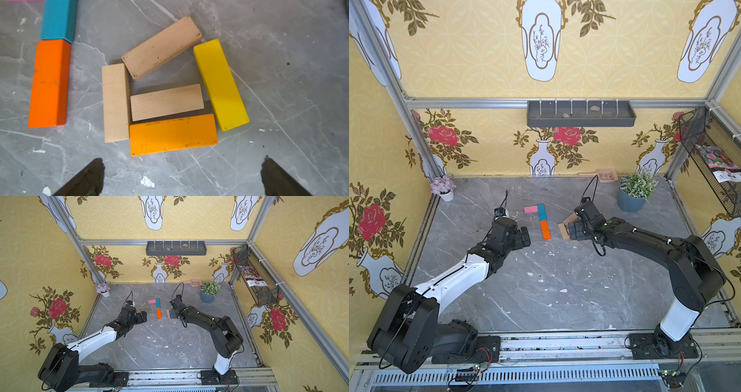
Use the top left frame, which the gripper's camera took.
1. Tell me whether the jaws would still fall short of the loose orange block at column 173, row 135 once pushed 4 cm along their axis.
Yes.
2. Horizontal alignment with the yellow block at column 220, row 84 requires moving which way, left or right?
Right.
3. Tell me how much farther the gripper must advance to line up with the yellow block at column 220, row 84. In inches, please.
4 in.
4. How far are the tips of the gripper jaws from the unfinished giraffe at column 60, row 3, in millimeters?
221 mm.
